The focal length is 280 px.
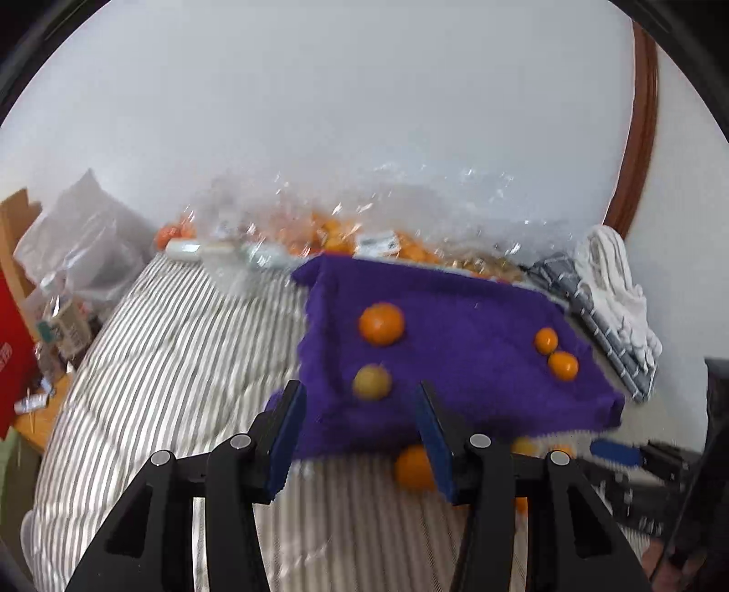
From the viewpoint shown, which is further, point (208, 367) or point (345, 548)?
point (208, 367)

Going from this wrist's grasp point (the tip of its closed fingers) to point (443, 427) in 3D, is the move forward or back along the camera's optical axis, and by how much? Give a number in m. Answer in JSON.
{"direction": "back", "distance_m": 0.047}

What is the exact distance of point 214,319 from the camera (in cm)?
25.6

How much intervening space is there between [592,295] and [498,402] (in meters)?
0.296

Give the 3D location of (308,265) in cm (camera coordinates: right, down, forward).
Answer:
(-5.6, -5.4, 29.6)

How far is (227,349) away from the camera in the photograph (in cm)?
22.9

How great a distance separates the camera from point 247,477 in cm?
6.5

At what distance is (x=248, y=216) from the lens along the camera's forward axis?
31.4 centimetres

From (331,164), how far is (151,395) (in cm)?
38.5

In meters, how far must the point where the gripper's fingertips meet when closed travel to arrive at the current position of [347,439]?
0.052

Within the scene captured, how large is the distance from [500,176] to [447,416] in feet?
1.347

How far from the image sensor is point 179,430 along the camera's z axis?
0.161m

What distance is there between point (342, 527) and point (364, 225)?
0.347 metres

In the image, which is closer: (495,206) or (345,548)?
(345,548)

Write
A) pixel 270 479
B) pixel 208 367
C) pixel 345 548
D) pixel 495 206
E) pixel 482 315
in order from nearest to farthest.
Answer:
pixel 270 479 → pixel 345 548 → pixel 208 367 → pixel 482 315 → pixel 495 206

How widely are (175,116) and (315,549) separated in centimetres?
55.5

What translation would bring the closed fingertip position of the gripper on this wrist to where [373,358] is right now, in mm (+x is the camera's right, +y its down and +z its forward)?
(12, 3, 117)

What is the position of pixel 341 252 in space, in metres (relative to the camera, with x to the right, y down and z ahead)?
(-0.024, -0.086, 0.368)

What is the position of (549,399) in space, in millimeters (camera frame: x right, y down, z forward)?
(203, 89, 240)

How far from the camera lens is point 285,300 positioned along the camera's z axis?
0.297 metres

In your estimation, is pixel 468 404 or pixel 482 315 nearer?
pixel 468 404

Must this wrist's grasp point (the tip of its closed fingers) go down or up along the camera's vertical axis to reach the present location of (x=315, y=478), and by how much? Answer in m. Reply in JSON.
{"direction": "down", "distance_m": 0.072}

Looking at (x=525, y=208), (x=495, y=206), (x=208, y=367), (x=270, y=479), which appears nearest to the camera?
(x=270, y=479)

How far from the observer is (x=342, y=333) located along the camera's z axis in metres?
0.260

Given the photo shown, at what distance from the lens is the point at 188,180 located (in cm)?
36.2

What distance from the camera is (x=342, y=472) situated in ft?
0.551

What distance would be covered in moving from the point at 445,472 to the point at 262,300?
263mm
